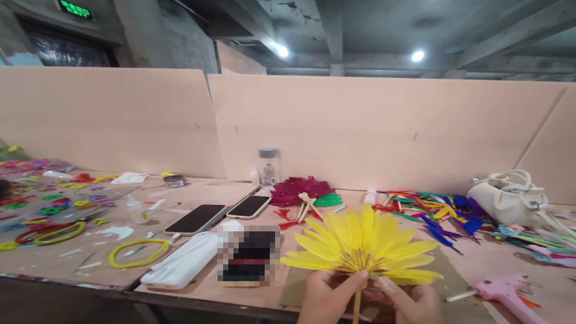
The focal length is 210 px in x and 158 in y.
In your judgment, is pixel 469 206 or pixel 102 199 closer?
pixel 469 206

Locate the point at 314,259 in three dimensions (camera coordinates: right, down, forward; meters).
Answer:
(0.037, 0.184, 0.273)

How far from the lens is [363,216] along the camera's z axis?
27.2 cm

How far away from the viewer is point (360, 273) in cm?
24.4

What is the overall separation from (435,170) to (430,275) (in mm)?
585

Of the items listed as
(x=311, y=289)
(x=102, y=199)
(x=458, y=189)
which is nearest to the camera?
(x=311, y=289)

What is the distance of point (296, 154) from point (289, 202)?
0.787 feet

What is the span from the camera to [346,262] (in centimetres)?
26.3

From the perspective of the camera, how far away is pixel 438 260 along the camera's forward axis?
0.356 m

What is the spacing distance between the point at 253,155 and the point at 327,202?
0.370m

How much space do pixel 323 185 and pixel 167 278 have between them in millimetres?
520

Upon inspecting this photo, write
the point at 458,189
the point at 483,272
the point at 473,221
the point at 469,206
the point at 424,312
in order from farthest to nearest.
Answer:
the point at 458,189 → the point at 469,206 → the point at 473,221 → the point at 483,272 → the point at 424,312

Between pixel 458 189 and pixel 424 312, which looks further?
pixel 458 189

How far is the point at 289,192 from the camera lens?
2.331 ft

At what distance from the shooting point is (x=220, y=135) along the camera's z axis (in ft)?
2.750

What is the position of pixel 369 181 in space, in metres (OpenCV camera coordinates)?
(0.310, 0.096, 0.745)

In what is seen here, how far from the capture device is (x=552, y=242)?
0.360 meters

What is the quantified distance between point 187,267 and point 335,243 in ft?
0.874

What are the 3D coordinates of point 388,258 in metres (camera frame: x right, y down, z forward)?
(0.137, 0.175, 0.246)

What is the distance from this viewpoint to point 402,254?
241mm

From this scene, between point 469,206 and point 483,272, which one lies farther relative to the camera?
point 469,206

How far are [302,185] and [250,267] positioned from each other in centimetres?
41.3

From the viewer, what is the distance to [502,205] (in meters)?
0.474
